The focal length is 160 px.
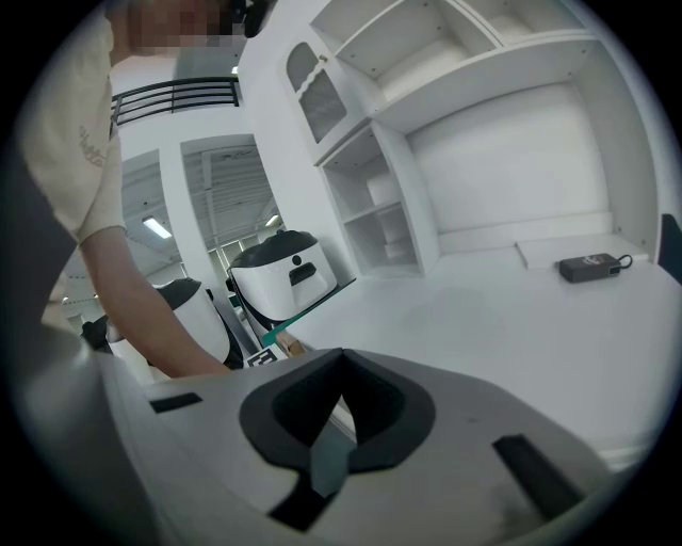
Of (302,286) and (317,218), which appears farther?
(317,218)

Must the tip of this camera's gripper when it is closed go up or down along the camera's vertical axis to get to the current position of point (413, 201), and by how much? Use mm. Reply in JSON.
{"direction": "up", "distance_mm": 263}

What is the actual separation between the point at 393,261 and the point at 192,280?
0.953 metres

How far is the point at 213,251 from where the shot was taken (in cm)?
510.6

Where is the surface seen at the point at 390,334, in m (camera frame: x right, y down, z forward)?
(0.098, 0.130, 0.293)

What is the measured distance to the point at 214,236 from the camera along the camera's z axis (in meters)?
4.334

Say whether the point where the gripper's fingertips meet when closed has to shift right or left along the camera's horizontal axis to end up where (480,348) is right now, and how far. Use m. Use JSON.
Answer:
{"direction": "right", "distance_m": 0.213}

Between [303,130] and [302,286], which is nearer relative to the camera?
[303,130]

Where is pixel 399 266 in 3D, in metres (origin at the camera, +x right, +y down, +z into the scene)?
(0.239, -0.008, 0.634)

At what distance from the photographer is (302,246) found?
2.829 ft

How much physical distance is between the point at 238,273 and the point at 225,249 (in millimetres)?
6153

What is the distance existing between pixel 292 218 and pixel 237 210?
3450mm

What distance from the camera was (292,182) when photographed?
1.177 meters

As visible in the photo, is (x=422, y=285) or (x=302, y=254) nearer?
(x=422, y=285)

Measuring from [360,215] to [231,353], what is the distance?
80.6 cm

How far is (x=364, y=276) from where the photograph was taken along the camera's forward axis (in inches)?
26.43

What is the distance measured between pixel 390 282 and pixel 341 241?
582 millimetres

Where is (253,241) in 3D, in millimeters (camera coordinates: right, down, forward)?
(-3600, -1092, 6065)

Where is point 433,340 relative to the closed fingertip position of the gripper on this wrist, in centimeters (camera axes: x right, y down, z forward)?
(16.3, 7.0, 12.9)

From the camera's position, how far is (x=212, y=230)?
13.126ft

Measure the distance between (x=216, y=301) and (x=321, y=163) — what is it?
1.325 m

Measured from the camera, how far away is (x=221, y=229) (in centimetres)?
438.0

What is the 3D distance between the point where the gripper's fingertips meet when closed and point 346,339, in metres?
0.242

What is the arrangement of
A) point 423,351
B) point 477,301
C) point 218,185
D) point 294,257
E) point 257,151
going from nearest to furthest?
point 423,351
point 477,301
point 294,257
point 257,151
point 218,185

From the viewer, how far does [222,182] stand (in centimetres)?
226.2

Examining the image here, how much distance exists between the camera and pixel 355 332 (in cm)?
34.2

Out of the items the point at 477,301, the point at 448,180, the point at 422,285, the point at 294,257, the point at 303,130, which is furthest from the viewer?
the point at 294,257
